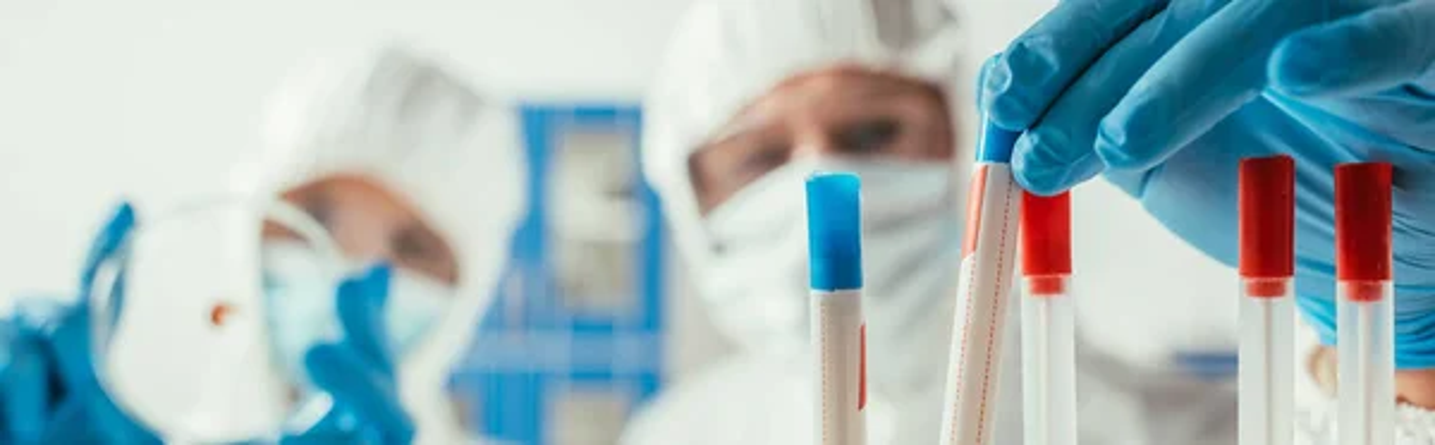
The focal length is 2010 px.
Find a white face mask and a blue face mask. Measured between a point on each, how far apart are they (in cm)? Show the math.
White face mask: at (890, 261), depth ≈ 125.4 cm
Blue face mask: at (319, 309), depth ≈ 130.2 cm
Offset in the image plane ≈ 36.8 cm
Depth offset = 130.2 − 125.4 = 4.8 cm
Distance = √(offset in the image plane² + depth offset²) = √(36.8² + 4.8²) = 37.1 cm
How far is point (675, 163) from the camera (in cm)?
132.2
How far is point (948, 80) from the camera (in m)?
1.27
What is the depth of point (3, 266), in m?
1.55
